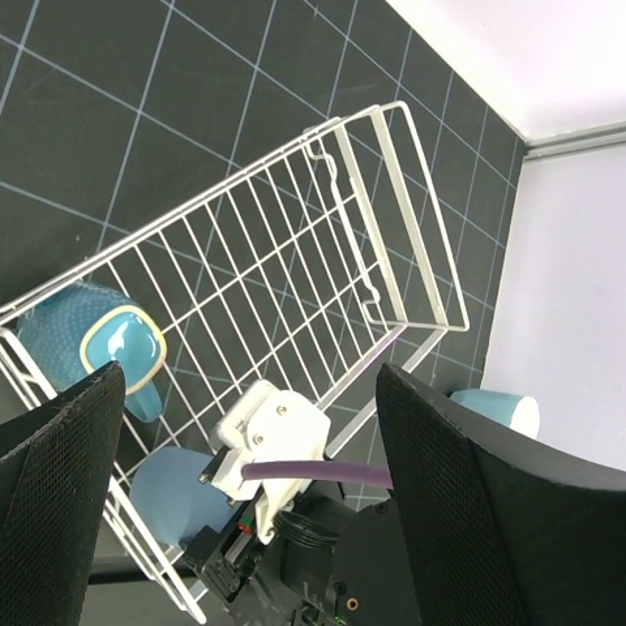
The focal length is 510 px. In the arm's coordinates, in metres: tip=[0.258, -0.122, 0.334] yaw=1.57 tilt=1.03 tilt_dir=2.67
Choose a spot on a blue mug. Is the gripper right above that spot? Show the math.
Blue mug: at (95, 347)
Going straight down, the gripper lands at: (48, 342)
Offset right in the picture ~ 0.019 m
Offset up in the picture ~ -0.002 m
Picture right, in the arm's axes = (cos(yaw), sin(yaw)) = (cos(1.57), sin(1.57)) = (0.001, 1.000)
Picture up, in the arm's axes = (-sin(yaw), cos(yaw)) = (-1.000, 0.001)
Move = offset right * picture right + offset up * picture up = 0.019 * (0.001, 1.000) + (-0.002) * (-1.000, 0.001) = (0.002, 0.019) m
Goal = tip + move = (0.258, -0.122) + (0.002, 0.019) = (0.260, -0.103) m
Length of the move = sqrt(0.002**2 + 0.019**2) = 0.019 m
Lined up (within 0.02 m)? 0.019 < 0.02, so yes
